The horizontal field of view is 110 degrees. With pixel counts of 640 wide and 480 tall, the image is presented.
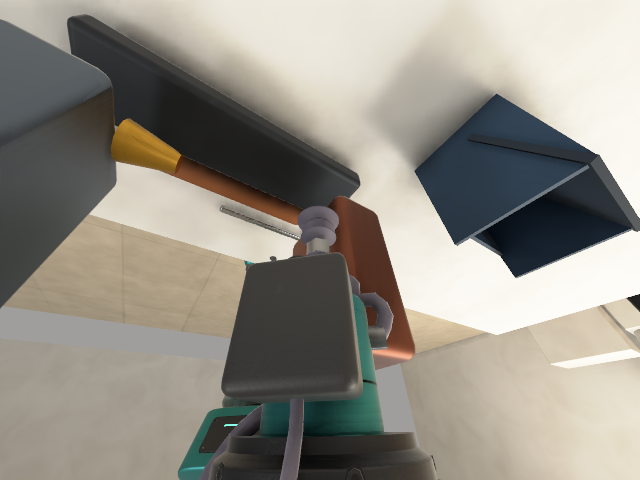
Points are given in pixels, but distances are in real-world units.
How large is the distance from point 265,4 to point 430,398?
15.677 feet

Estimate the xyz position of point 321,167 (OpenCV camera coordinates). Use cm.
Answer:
(0.2, -7.7, 23.8)

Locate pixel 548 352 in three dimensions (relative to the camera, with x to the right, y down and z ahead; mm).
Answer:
(2189, 1078, 2149)

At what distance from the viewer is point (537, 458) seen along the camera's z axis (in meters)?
2.49

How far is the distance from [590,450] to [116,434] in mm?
5371

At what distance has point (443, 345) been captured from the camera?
3730 millimetres

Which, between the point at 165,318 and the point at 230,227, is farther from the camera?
the point at 165,318

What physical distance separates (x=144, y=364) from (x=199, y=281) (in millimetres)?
2661

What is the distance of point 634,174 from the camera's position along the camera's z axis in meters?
0.30

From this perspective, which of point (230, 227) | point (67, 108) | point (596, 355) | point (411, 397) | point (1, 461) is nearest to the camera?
point (67, 108)

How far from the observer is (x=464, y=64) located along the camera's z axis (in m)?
0.20

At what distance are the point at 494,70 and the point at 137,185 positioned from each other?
0.42 m

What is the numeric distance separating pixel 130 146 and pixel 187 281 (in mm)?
2116

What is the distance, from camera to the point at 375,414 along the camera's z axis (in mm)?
67

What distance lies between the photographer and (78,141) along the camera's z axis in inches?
4.66

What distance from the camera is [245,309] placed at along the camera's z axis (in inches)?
2.39

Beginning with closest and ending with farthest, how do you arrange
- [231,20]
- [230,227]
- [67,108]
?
[67,108] → [231,20] → [230,227]

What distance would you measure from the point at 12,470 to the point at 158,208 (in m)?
4.45

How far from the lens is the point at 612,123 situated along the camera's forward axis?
0.25 metres

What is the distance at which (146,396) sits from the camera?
323.3cm

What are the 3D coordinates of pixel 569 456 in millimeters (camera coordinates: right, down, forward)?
(2580, 2239, 2319)

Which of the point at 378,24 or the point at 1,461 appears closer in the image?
the point at 378,24
